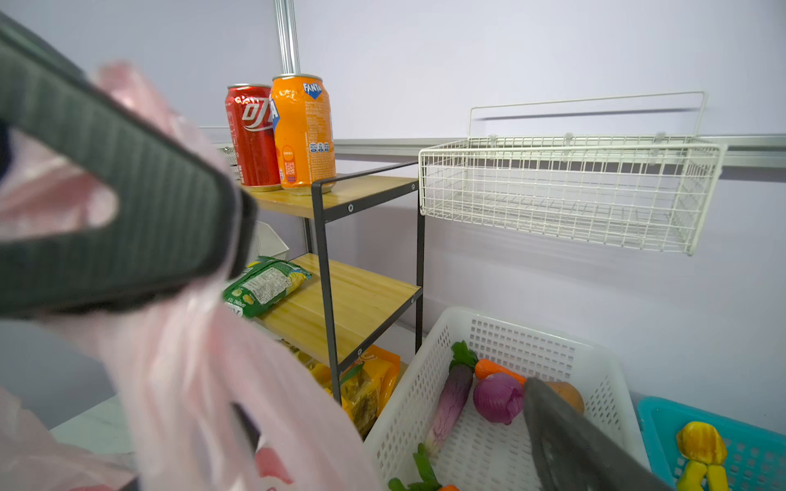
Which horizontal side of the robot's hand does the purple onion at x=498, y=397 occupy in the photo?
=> Right
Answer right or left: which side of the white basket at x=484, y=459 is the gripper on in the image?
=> Left
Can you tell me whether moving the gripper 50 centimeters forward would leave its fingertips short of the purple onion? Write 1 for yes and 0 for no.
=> 0
